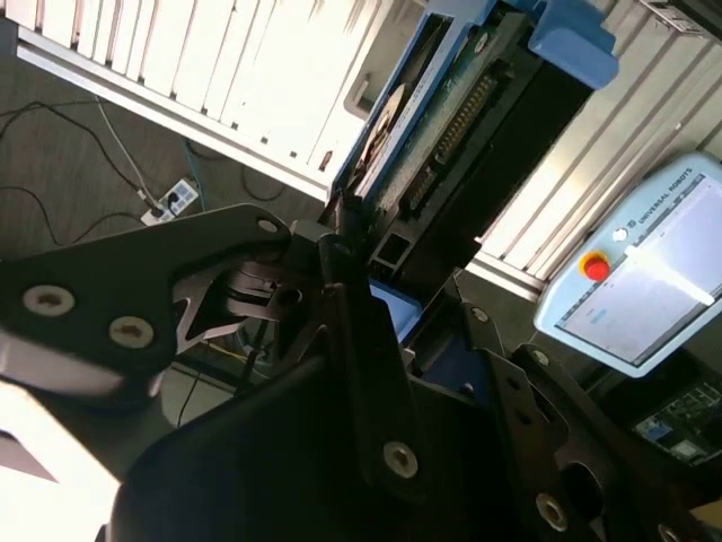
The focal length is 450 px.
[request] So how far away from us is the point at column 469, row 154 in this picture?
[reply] Its depth is about 109 mm.
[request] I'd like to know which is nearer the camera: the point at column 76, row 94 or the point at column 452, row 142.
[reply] The point at column 452, row 142 is closer.
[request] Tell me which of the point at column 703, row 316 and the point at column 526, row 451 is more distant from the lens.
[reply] The point at column 703, row 316 is further.
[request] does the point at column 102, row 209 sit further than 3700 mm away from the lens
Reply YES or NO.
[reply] NO.
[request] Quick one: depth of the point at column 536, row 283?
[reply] Depth: 651 mm.
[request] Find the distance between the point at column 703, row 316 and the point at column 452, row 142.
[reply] About 698 mm.
